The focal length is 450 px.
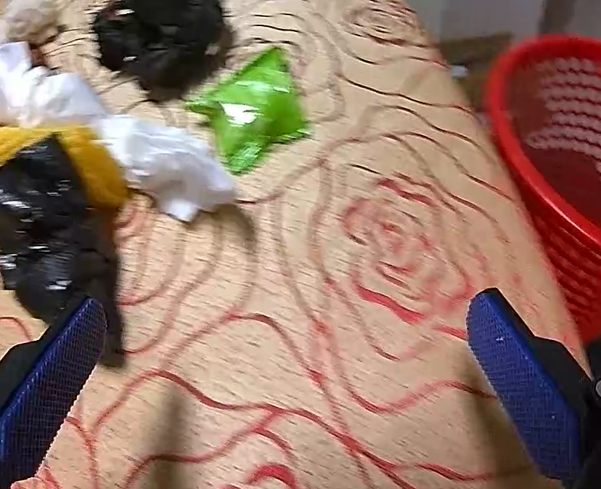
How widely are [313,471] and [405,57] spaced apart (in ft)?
0.756

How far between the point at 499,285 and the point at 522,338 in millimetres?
84

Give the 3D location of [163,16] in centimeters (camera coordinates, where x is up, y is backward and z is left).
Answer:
(12.3, -21.3, 7.5)

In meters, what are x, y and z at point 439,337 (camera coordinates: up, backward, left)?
(-0.035, -0.157, -0.051)

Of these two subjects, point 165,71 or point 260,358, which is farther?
point 165,71

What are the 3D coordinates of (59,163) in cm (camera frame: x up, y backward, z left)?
(3.0, -16.1, 9.8)

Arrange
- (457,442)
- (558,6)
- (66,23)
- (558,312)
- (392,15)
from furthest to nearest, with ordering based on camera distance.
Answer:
(558,6)
(66,23)
(392,15)
(558,312)
(457,442)

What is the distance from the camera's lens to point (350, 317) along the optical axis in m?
0.165

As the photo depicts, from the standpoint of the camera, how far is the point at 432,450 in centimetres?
13.5

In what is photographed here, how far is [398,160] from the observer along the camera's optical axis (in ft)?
0.678

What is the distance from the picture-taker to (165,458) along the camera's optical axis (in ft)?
0.456

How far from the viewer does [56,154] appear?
0.524ft

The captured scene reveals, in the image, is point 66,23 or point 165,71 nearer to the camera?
point 165,71

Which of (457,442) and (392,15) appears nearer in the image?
(457,442)

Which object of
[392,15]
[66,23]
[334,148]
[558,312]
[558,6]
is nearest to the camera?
[558,312]

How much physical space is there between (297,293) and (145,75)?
0.153 meters

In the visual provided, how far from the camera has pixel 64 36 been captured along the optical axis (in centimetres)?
31.6

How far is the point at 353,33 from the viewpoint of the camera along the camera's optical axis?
272 mm

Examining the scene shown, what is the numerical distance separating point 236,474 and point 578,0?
7.482 feet

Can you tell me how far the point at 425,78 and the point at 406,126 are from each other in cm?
4.6

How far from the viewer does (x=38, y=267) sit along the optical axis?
0.487 ft

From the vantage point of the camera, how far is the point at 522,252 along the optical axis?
0.172m

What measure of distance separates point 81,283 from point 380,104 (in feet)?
0.568
